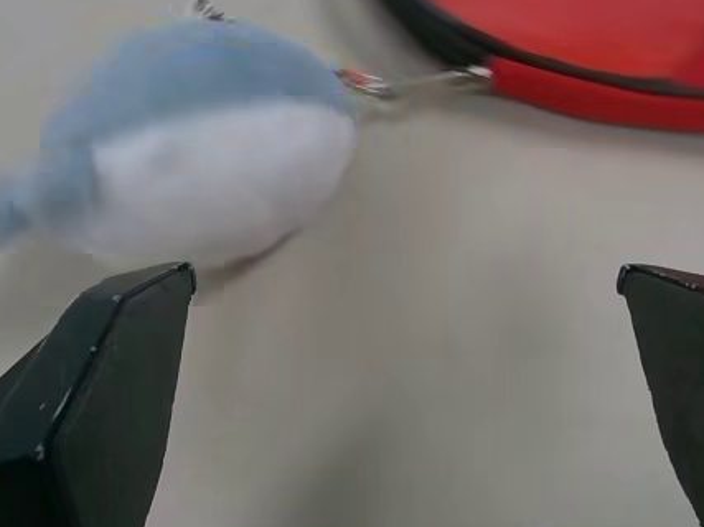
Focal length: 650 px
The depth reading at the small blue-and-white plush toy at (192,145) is 15 centimetres.
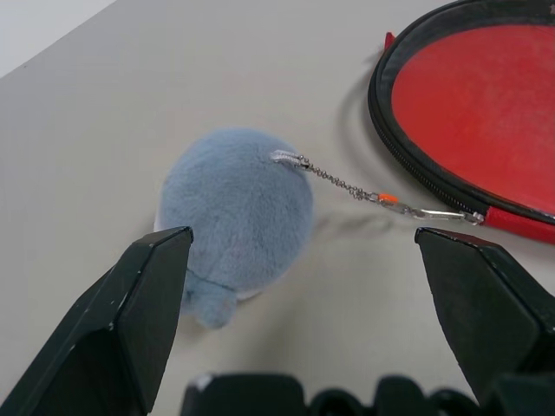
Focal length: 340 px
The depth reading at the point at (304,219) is 14 centimetres.
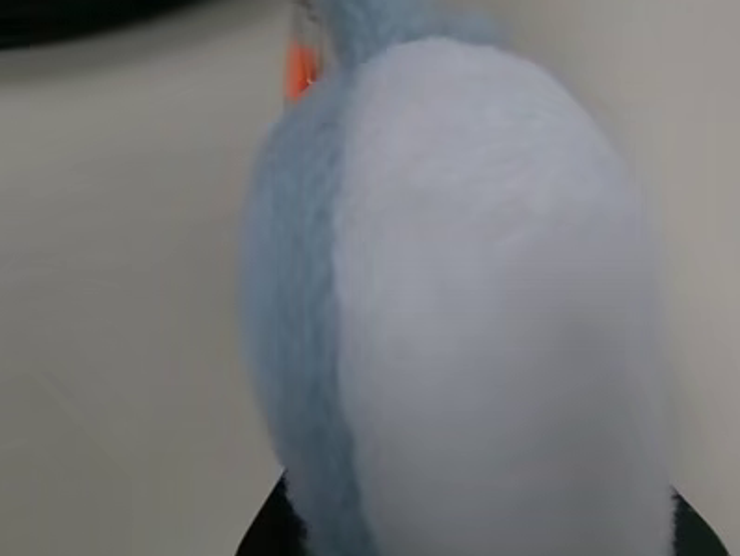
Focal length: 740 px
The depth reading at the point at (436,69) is 7 centimetres.
